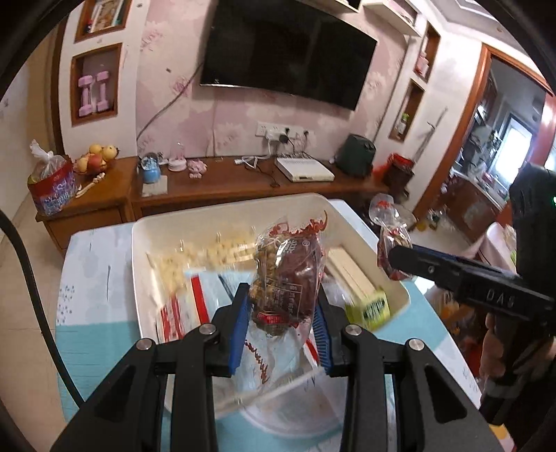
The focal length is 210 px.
[request] From this vantage point, how far off is the yellow-green pack at pixel (368, 309)?
[A] 9.3 in
[B] 25.5 in
[C] 15.4 in
[D] 5.6 in
[reply] A
[request] In the actual world, the yellow-green pack at pixel (368, 309) is how far from the cream bin at pixel (139, 243)?
[A] 11.7 in
[B] 27.4 in
[C] 41.9 in
[D] 17.9 in
[reply] A
[request] What's the depth of the cream bin at pixel (139, 243) in this frame?
[A] 3.6 in
[B] 9.0 in
[C] 2.3 in
[D] 5.7 in
[reply] B
[request] Camera distance of the wall TV at pixel (288, 52)?
[A] 20.6 in
[B] 12.7 in
[C] 33.5 in
[reply] C
[request] Compare the depth of the wooden sideboard at pixel (226, 184) and the spot at (419, 164); which is closer to the camera?
[A] the spot at (419, 164)
[B] the wooden sideboard at pixel (226, 184)
[reply] B
